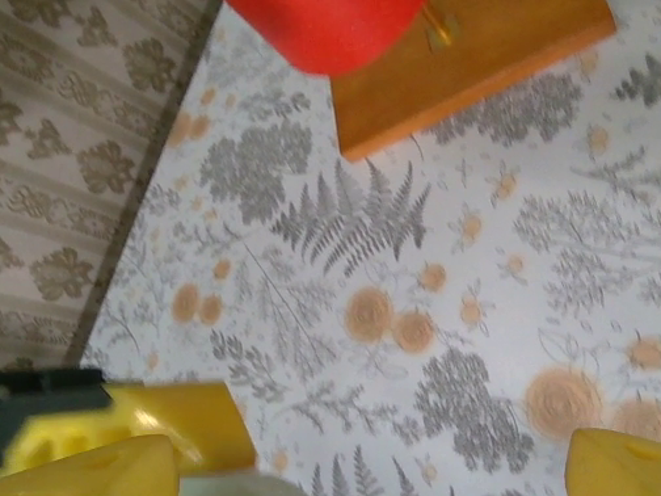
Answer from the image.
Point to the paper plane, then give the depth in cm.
not in the image

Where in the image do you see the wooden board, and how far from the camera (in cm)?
(467, 46), 37 cm

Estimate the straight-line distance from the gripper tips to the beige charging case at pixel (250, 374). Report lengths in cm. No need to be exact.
not in view

